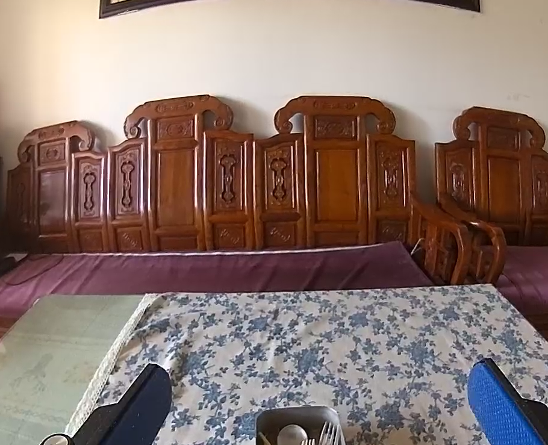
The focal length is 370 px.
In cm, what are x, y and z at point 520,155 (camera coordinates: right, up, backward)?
(117.1, 36.0, -148.3)

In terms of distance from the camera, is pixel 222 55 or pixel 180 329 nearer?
pixel 180 329

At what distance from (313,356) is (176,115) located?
1277mm

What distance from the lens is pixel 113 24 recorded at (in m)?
1.522

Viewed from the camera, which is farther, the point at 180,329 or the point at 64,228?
the point at 64,228

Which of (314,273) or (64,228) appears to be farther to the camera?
(64,228)

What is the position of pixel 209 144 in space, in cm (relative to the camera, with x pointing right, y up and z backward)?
(-28.7, 34.7, -160.1)

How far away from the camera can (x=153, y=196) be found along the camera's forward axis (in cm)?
163.6

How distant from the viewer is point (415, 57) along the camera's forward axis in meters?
1.484

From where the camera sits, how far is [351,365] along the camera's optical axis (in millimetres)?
665

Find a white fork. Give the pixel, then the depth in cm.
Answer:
(328, 444), 45.2 cm

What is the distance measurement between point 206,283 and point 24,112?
4.827 ft

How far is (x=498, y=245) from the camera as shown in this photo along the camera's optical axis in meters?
0.991

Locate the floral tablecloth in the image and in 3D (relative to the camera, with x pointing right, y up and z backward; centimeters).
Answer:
(381, 351), at (21.8, -26.3, -70.3)

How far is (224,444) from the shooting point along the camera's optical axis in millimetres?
496

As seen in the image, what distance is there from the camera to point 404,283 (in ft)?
3.930

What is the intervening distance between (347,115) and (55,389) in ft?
4.743

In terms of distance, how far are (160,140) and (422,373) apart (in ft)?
4.726

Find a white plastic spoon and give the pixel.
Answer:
(290, 441)

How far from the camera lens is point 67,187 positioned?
1.667m
